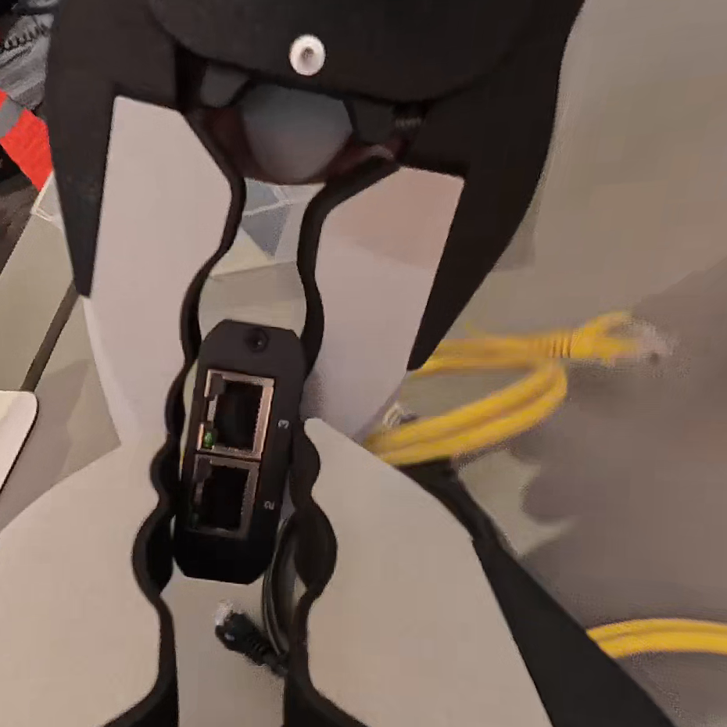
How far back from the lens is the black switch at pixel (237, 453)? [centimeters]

12 cm

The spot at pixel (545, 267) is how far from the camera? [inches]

14 in

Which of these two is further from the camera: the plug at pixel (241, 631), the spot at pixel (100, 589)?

the plug at pixel (241, 631)

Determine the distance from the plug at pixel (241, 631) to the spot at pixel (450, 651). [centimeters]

23 cm

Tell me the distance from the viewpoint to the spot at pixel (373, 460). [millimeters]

114 mm

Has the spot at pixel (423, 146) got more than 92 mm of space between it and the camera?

yes

